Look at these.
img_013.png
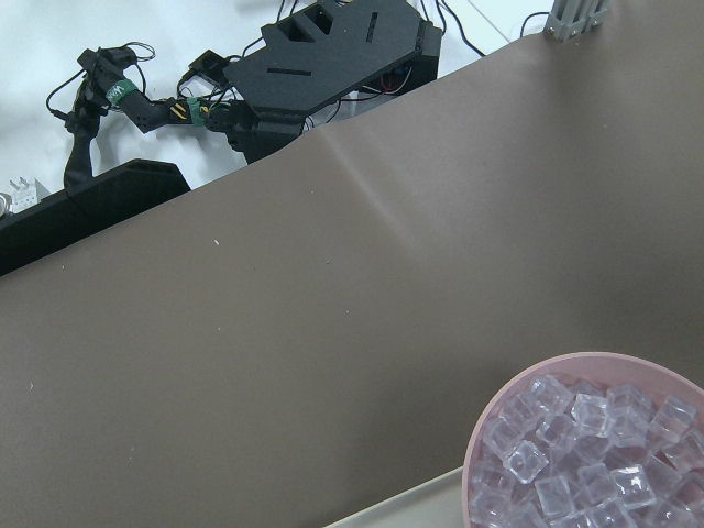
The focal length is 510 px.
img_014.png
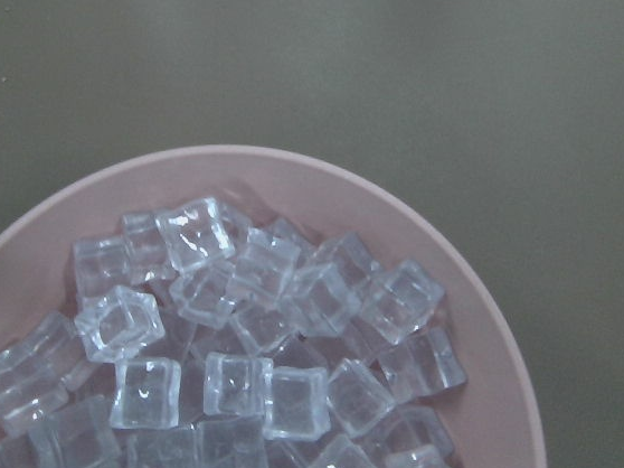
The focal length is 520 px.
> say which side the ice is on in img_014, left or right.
left
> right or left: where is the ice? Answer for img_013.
right
